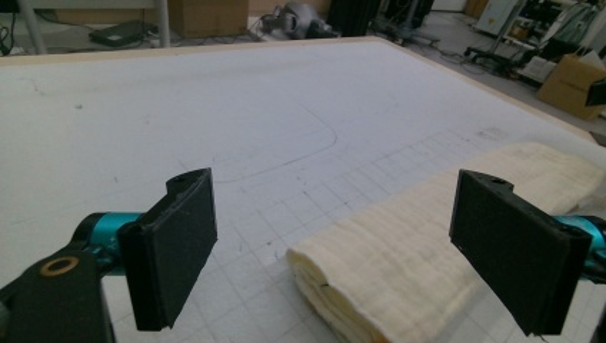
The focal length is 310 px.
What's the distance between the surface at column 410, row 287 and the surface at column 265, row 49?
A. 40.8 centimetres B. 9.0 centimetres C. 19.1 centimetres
A
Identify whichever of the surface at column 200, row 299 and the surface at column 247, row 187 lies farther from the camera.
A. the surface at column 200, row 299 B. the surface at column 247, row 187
B
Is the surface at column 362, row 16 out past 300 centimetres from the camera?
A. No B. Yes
A
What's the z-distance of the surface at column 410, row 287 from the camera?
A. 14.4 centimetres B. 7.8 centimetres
A
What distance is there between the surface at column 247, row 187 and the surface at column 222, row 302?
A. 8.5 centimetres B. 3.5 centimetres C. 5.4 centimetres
A
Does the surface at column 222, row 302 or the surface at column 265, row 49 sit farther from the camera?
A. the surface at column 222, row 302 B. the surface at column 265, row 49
B
